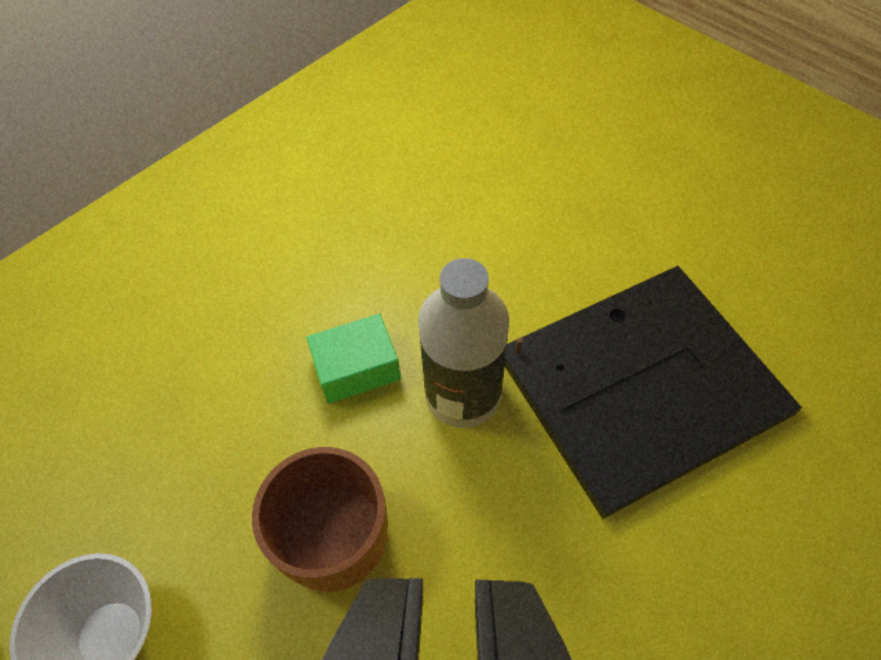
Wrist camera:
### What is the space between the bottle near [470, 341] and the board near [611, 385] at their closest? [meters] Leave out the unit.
0.011

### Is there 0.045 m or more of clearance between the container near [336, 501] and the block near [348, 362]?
Yes.

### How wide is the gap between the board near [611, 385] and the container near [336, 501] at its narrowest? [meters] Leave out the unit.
0.137

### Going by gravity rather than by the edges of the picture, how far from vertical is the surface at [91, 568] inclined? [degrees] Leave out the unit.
22

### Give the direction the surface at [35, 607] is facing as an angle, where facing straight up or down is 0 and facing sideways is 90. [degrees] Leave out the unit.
69

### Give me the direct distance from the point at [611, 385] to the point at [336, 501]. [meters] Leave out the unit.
0.229

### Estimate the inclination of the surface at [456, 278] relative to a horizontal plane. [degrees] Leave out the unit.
0

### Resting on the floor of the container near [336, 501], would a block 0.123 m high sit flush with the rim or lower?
No.

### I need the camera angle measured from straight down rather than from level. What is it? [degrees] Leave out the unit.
32

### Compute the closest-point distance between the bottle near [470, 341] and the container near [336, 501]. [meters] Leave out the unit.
0.075

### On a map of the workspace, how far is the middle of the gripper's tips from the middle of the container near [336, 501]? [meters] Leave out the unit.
0.147

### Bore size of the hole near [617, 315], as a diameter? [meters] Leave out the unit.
0.013

